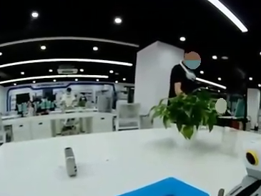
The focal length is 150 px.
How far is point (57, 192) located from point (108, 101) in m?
3.170

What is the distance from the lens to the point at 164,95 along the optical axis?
10.455ft

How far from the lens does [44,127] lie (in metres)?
2.247

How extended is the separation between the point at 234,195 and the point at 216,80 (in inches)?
204.54

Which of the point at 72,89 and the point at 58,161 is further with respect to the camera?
the point at 72,89

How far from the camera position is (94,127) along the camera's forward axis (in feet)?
8.823

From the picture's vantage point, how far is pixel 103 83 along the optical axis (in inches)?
218.10

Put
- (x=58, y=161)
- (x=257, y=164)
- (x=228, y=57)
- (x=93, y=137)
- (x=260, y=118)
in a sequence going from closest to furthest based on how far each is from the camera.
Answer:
(x=257, y=164)
(x=58, y=161)
(x=93, y=137)
(x=228, y=57)
(x=260, y=118)

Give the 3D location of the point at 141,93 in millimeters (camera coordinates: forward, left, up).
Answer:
(3693, -259, 96)

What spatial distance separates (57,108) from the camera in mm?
4840

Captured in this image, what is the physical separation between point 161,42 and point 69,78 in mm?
3657

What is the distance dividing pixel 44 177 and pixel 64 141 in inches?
18.68

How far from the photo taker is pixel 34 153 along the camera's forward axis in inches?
24.67

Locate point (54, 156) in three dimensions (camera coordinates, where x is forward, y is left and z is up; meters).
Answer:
(0.605, 0.366, -0.242)

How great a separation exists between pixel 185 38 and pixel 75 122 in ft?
12.440

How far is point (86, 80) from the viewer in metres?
5.555

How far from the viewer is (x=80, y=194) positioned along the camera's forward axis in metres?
0.327

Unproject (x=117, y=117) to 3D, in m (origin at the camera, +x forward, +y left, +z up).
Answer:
(2.997, 0.272, -0.386)

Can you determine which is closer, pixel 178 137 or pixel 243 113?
pixel 178 137

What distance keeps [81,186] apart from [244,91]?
80.71 inches

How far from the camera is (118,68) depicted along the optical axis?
559.6 cm

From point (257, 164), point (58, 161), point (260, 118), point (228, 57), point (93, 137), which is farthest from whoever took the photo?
point (260, 118)

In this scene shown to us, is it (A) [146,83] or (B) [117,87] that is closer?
(A) [146,83]
